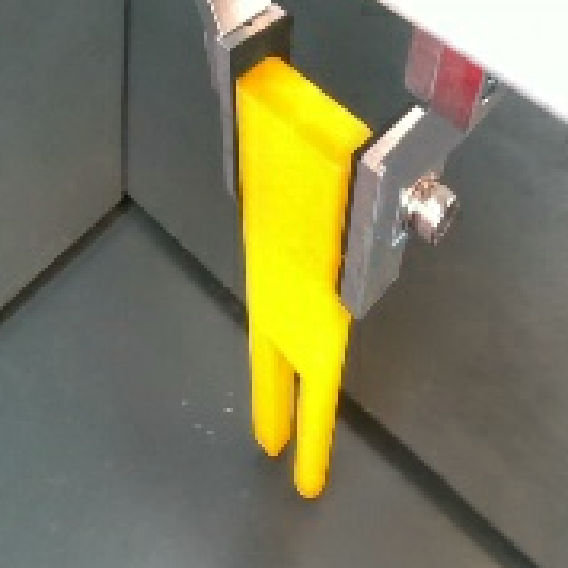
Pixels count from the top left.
- The spot at pixel (65, 330) and the spot at pixel (429, 544): which one is nearer to the camera?
Options: the spot at pixel (65, 330) | the spot at pixel (429, 544)
- the spot at pixel (429, 544)
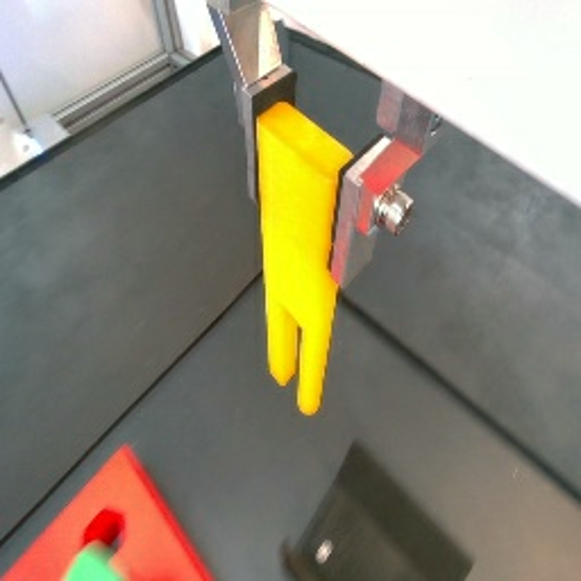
- The spot at pixel (160, 450) and the spot at pixel (39, 32): which one is nearer to the camera?
Options: the spot at pixel (160, 450) | the spot at pixel (39, 32)
- the spot at pixel (160, 450)
